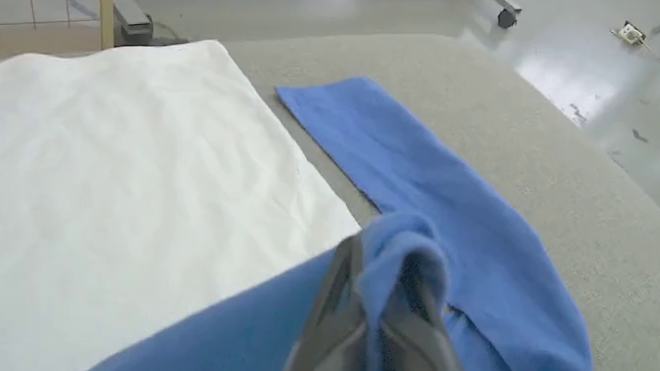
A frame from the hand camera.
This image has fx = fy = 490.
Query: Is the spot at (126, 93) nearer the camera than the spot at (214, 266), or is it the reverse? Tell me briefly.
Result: The spot at (214, 266) is nearer.
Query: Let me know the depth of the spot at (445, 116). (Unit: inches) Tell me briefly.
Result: It's roughly 18 inches from the lens.
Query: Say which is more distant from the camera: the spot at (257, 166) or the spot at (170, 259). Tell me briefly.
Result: Looks like the spot at (257, 166).
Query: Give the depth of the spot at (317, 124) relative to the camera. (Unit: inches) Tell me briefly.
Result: I'd estimate 15 inches.
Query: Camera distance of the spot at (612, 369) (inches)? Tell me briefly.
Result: Somewhere near 12 inches.
